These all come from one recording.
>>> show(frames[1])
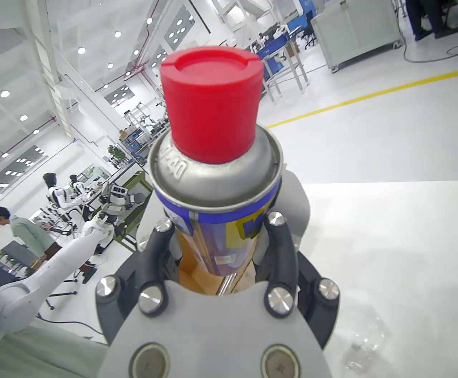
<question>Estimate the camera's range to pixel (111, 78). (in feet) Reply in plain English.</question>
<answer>I'd say 17.9 feet.</answer>
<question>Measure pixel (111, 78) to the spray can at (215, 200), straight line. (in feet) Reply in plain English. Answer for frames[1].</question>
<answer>Around 24.2 feet.</answer>
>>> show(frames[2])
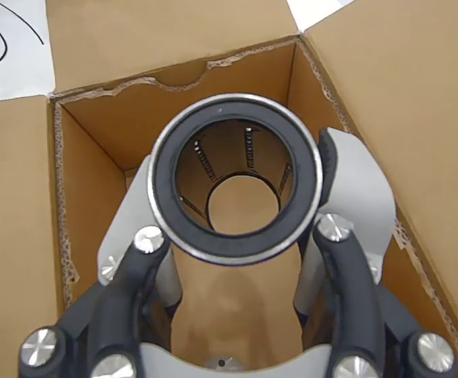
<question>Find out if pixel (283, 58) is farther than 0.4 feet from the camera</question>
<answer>yes</answer>
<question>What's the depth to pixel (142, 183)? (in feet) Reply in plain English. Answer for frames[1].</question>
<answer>Maybe 6.0 feet.</answer>
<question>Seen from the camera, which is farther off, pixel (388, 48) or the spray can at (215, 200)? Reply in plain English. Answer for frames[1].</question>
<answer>That's pixel (388, 48).</answer>
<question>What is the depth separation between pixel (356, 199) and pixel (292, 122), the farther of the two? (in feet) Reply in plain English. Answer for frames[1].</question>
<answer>The gap is 6.1 feet.</answer>
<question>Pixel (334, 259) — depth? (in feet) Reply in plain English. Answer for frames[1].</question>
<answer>Roughly 1.2 feet from the viewpoint.</answer>
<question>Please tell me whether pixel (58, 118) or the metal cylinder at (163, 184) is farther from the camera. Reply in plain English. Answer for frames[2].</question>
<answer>Looks like pixel (58, 118).</answer>
